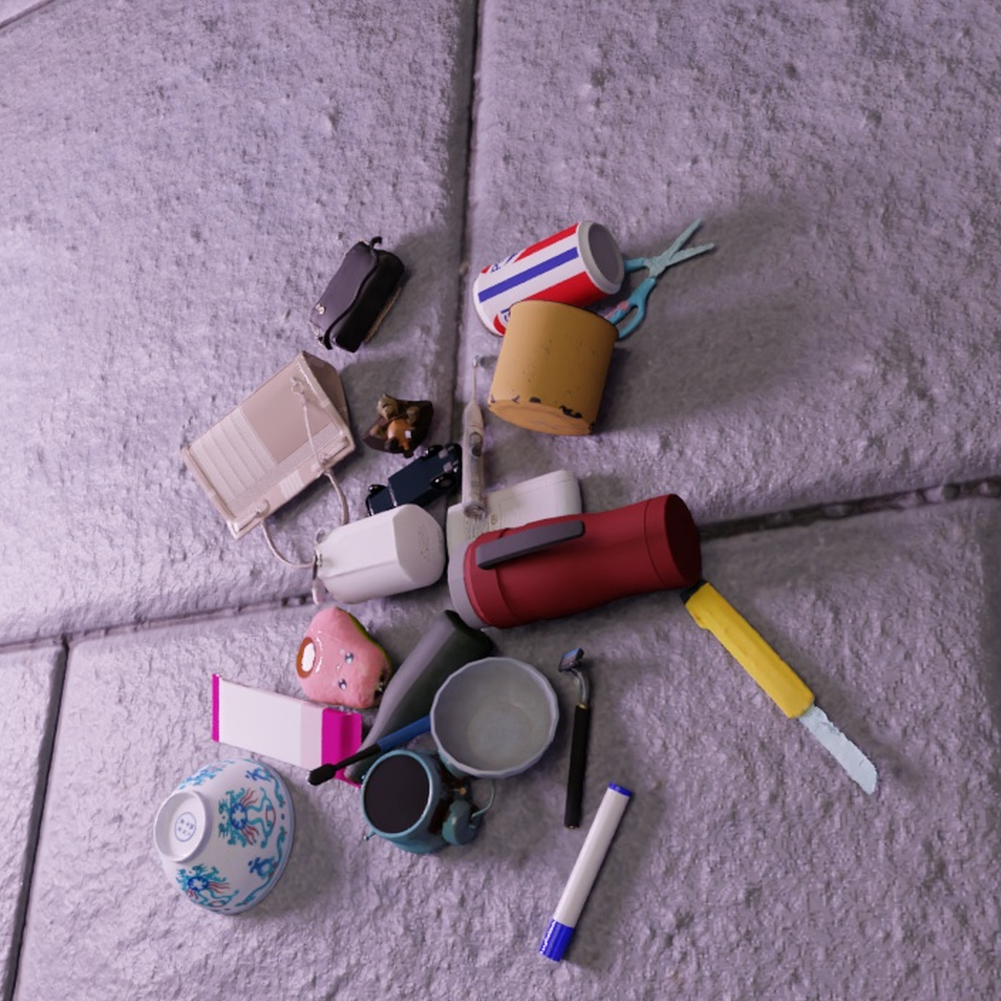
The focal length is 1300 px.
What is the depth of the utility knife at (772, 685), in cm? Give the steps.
Edges: (690, 589), (877, 783)
Real size across the line of sight ≈ 20.5 cm
Size in the image = √((877 − 690)² + (783 − 589)²) = 269 px
Distance from the camera = focal length × real size / size in the image = 1300 × 20.5 / 269 = 99.1 cm
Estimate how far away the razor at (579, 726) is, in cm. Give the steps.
Edges: (573, 648), (580, 826)
Real size across the line of sight ≈ 14.5 cm
Size in the image = √((580 − 573)² + (826 − 648)²) = 178 px
Distance from the camera = focal length × real size / size in the image = 1300 × 14.5 / 178 = 105.9 cm
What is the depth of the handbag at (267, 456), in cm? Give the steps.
Edges: (199, 486), (344, 392)
Real size across the line of sight ≈ 17.5 cm
Size in the image = √((344 − 199)² + (486 − 392)²) = 173 px
Distance from the camera = focal length × real size / size in the image = 1300 × 17.5 / 173 = 131.5 cm
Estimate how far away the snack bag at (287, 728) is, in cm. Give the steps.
Edges: (212, 705), (360, 745)
Real size across the line of sight ≈ 14.4 cm
Size in the image = √((360 − 212)² + (745 − 705)²) = 153 px
Distance from the camera = focal length × real size / size in the image = 1300 × 14.4 / 153 = 122.4 cm
